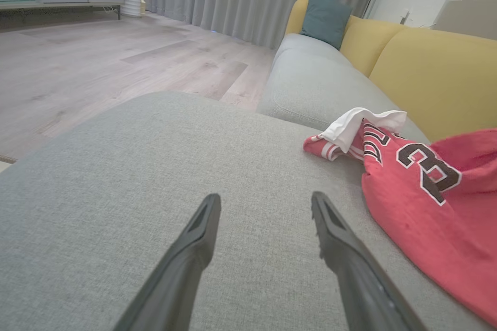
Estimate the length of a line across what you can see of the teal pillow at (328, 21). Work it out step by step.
Actual size ≈ 42.7 cm
Opposite edges: (305, 15), (345, 27)
Size in pixels = √((345 - 305)² + (27 - 15)²) = 42 px
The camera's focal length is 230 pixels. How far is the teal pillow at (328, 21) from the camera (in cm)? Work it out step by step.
Depth = focal length × actual size / size in pixels = 230 × 42.7 / 42 = 233.8 cm
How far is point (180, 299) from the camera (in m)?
0.062
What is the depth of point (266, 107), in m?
0.674
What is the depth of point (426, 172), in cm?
27.4
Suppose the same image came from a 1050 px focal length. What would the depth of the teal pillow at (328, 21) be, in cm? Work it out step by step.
Depth = focal length × actual size / size in pixels = 1050 × 42.7 / 42 = 1067.5 cm
